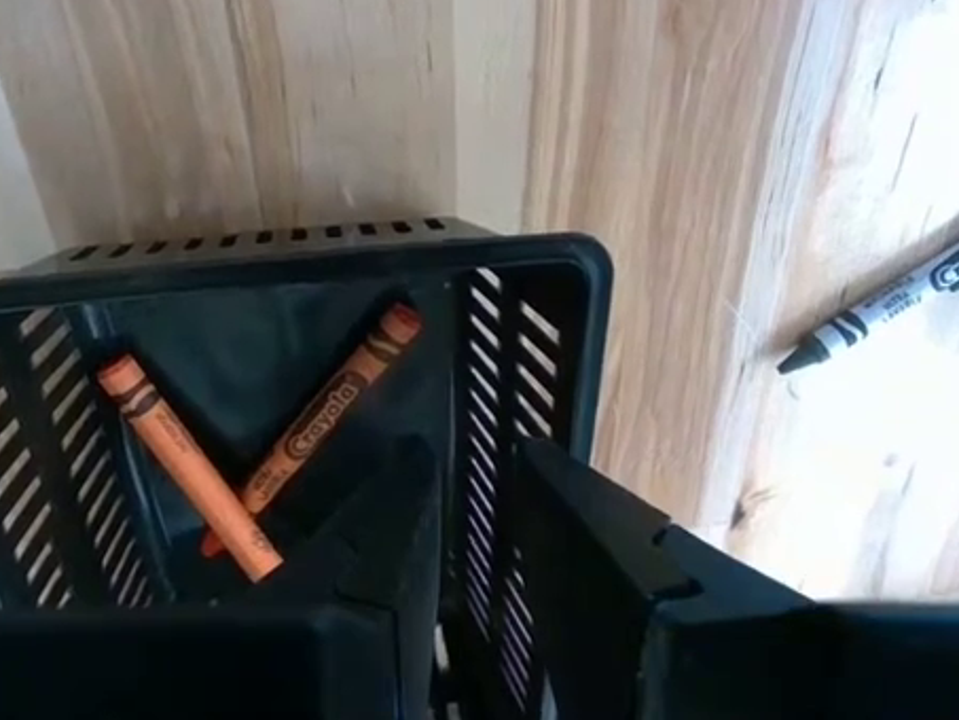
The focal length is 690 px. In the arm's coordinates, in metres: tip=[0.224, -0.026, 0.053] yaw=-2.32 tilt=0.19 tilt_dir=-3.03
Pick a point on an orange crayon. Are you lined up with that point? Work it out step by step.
Orange crayon: at (392, 335)
Going straight down, the gripper lands at: (429, 302)
Error right in the picture ≈ -0.010 m
Error up in the picture ≈ -0.005 m
Picture right, in the arm's axes = (cos(yaw), sin(yaw)) = (cos(-2.32), sin(-2.32)) = (-0.681, -0.732)
Picture up, in the arm's axes = (-sin(yaw), cos(yaw)) = (0.732, -0.681)
Move = error right × picture right + error up × picture up = -0.010 × (-0.681, -0.732) + (-0.005) × (0.732, -0.681) = (0.003, 0.011) m
New position = tip + move = (0.224, -0.026) + (0.003, 0.011) = (0.227, -0.015) m
Distance to move = √(0.003² + 0.011²) = 0.011 m
Lined up (within 0.02 m)? 0.011 < 0.02, so yes
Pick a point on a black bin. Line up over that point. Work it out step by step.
Black bin: at (242, 312)
Going straight down, the gripper lands at: (429, 302)
Error right in the picture ≈ -0.045 m
Error up in the picture ≈ 0.001 m
Picture right, in the arm's axes = (cos(yaw), sin(yaw)) = (cos(-2.32), sin(-2.32)) = (-0.681, -0.732)
Picture up, in the arm's axes = (-sin(yaw), cos(yaw)) = (0.732, -0.681)
Move = error right × picture right + error up × picture up = -0.045 × (-0.681, -0.732) + 0.001 × (0.732, -0.681) = (0.031, 0.032) m
New position = tip + move = (0.224, -0.026) + (0.031, 0.032) = (0.255, 0.006) m
Distance to move = √(0.031² + 0.032²) = 0.045 m
Lined up before moving (within 0.02 m)? 0.045 ≥ 0.02, so no
